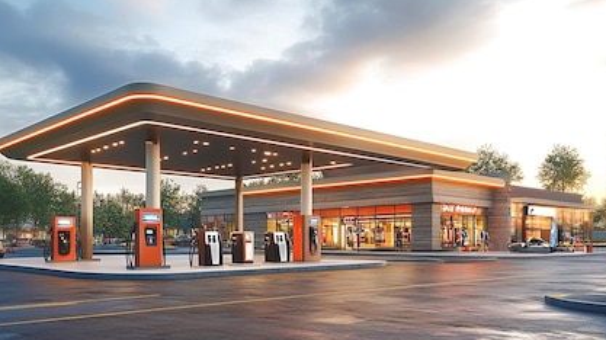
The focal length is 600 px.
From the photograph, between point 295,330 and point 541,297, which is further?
point 541,297

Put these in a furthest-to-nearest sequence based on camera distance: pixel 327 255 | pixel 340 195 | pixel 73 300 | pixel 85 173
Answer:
pixel 340 195
pixel 327 255
pixel 85 173
pixel 73 300

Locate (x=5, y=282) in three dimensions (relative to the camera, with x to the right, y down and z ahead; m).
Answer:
(-9.32, 3.52, 18.15)

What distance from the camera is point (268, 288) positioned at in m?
16.7

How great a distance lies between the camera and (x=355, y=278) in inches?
819

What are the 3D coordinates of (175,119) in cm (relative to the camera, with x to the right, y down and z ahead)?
(-458, -180, 2126)

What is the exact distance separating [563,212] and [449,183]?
21.6 metres

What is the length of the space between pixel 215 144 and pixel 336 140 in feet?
18.1

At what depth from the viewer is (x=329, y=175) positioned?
64396 mm

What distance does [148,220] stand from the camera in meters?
22.6

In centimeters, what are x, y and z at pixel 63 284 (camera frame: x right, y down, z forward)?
(-729, 347, 1775)

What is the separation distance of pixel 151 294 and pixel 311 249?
15.0 metres

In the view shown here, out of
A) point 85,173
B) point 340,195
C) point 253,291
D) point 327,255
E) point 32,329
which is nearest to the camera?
point 32,329

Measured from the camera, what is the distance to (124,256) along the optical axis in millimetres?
36942

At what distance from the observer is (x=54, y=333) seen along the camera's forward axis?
8813 mm

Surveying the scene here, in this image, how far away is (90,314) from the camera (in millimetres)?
10927

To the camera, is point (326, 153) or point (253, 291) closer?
point (253, 291)

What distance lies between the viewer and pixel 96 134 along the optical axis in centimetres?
2361

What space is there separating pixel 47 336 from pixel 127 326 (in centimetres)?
137

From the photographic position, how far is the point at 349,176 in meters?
49.6

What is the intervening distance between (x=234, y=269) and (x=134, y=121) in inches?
262

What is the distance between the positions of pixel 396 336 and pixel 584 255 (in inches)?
1637

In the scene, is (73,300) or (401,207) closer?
(73,300)
